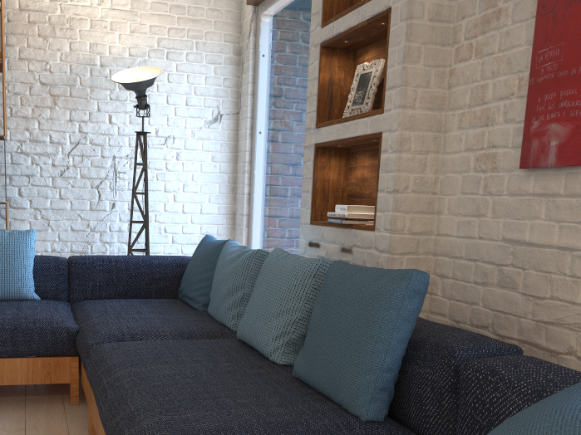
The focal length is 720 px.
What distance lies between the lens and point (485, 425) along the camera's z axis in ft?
5.37

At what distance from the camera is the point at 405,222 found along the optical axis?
2.75 m

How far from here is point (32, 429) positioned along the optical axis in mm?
2905

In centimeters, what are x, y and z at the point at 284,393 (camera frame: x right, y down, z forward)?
(-1, 52, 210)

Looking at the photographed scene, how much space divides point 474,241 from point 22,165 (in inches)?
134

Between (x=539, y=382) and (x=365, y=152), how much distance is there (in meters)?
1.95

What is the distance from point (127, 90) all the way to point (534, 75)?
3404 mm

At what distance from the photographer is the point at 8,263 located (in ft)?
12.4

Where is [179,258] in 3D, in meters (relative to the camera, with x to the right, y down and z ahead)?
(-0.66, 0.24, 4.29)

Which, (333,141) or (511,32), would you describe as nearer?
(511,32)

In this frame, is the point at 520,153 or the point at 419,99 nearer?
the point at 520,153

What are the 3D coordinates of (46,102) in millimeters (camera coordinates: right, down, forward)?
(-1632, -760, 4932)

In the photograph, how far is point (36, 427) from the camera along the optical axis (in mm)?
2928

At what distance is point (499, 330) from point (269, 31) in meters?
3.25

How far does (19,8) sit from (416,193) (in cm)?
330

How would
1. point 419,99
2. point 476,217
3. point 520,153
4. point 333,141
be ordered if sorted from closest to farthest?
point 520,153
point 476,217
point 419,99
point 333,141

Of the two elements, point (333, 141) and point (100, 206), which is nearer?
point (333, 141)

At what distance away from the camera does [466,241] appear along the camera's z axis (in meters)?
2.59

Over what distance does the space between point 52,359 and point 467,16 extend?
7.33ft

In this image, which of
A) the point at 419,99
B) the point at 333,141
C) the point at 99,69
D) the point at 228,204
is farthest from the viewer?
the point at 228,204

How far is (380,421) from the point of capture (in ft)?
6.16

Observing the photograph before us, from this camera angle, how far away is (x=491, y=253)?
2.45m

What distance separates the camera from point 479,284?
2502mm
